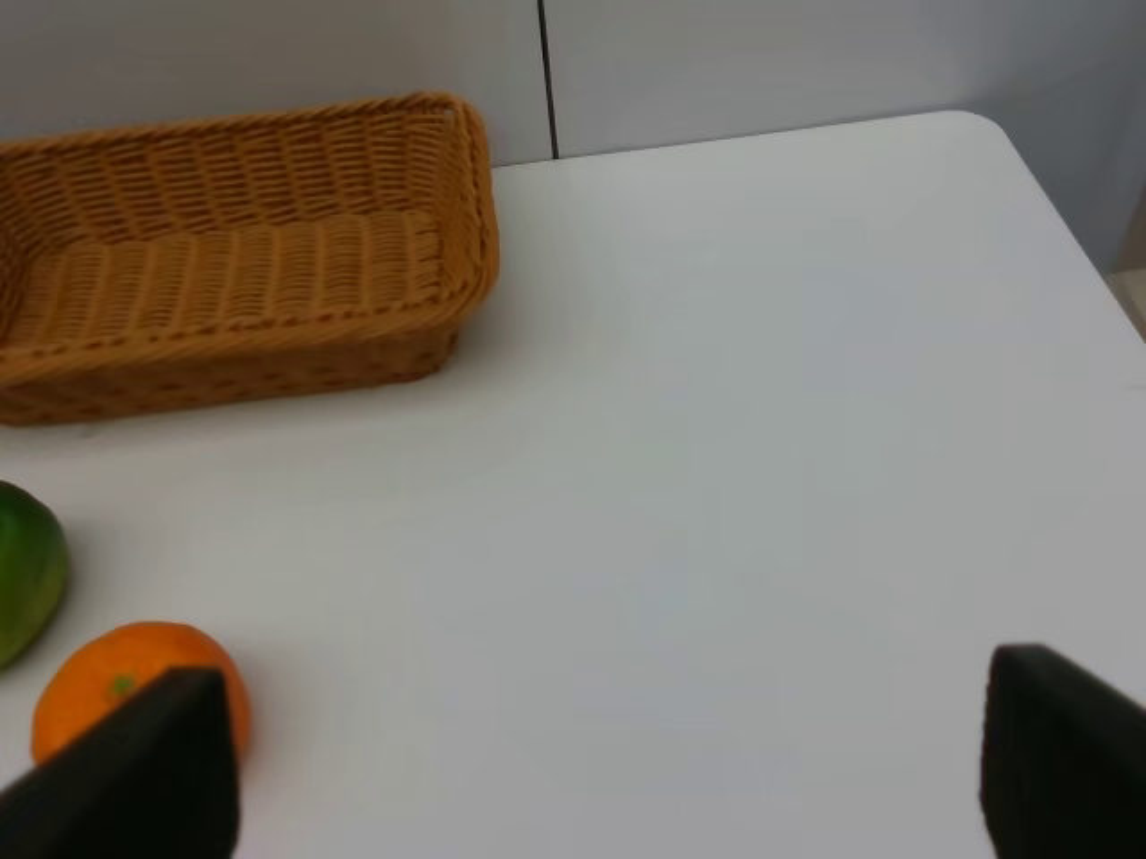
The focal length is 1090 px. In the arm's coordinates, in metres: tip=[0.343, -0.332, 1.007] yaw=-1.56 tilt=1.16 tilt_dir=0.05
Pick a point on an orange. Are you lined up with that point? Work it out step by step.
Orange: at (111, 668)
Going straight down, the gripper lands: below the picture
Error right in the picture ≈ -0.169 m
Error up in the picture ≈ 0.141 m
Picture right, in the arm's axes = (cos(yaw), sin(yaw)) = (cos(-1.56), sin(-1.56)) = (0.011, -1.000)
Picture up, in the arm's axes = (-sin(yaw), cos(yaw)) = (1.000, 0.011)
Move = error right × picture right + error up × picture up = -0.169 × (0.011, -1.000) + 0.141 × (1.000, 0.011) = (0.139, 0.171) m
Goal = tip + move = (0.343, -0.332) + (0.139, 0.171) = (0.482, -0.161) m
Distance to move = √(0.139² + 0.171²) = 0.220 m
Lined up (within 0.02 m)? 0.220 ≥ 0.02, so no
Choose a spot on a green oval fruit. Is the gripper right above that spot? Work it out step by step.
Green oval fruit: at (22, 569)
Going straight down, the gripper lands: below the picture
Error right in the picture ≈ -0.226 m
Error up in the picture ≈ 0.197 m
Picture right, in the arm's axes = (cos(yaw), sin(yaw)) = (cos(-1.56), sin(-1.56)) = (0.011, -1.000)
Picture up, in the arm's axes = (-sin(yaw), cos(yaw)) = (1.000, 0.011)
Move = error right × picture right + error up × picture up = -0.226 × (0.011, -1.000) + 0.197 × (1.000, 0.011) = (0.195, 0.228) m
Goal = tip + move = (0.343, -0.332) + (0.195, 0.228) = (0.538, -0.104) m
Distance to move = √(0.195² + 0.228²) = 0.300 m
Lined up (within 0.02 m)? 0.300 ≥ 0.02, so no
